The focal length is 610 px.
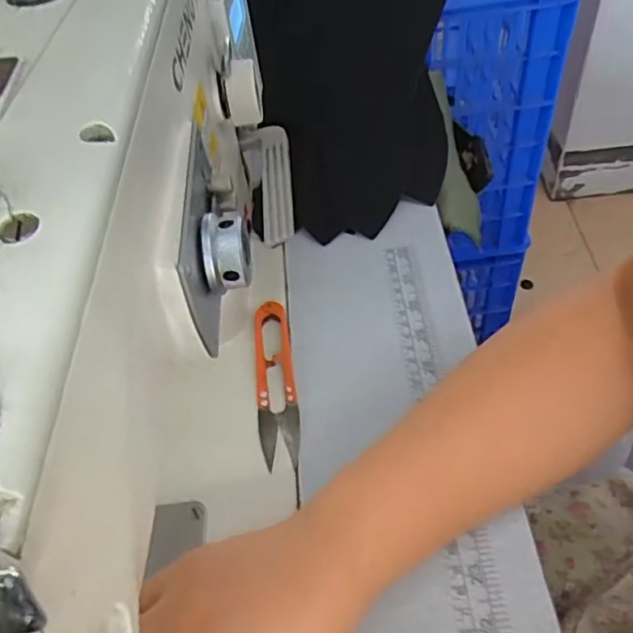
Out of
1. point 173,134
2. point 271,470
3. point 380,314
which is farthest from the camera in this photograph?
point 380,314

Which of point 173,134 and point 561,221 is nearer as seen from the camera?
point 173,134

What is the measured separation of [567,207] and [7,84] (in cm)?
153.4

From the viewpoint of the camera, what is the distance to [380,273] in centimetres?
45.5

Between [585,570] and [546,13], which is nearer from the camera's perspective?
[585,570]

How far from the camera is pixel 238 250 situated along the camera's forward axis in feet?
0.925

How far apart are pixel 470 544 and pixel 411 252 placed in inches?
8.39

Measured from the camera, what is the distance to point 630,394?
0.305 m

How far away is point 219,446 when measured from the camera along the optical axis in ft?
1.269

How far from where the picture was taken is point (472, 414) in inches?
12.32

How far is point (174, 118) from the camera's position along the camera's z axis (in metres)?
0.289

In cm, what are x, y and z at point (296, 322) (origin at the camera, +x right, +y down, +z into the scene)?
(-1.3, 0.4, 42.8)

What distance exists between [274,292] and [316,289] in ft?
0.102

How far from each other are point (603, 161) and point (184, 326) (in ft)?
4.924

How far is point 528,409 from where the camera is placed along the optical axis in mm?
310

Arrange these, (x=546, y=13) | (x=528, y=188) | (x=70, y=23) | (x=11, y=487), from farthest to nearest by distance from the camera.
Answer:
(x=528, y=188) > (x=546, y=13) > (x=70, y=23) > (x=11, y=487)

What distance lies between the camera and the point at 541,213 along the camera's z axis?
5.027 feet

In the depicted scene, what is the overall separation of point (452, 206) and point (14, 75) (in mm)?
355

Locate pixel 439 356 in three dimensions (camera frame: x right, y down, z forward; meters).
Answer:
(0.082, 0.026, 0.409)

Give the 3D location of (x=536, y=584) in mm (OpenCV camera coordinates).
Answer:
(113, 137, 319)

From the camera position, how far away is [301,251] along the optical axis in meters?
0.466

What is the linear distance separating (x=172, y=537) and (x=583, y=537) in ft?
1.088

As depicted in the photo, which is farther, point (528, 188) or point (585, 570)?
point (528, 188)
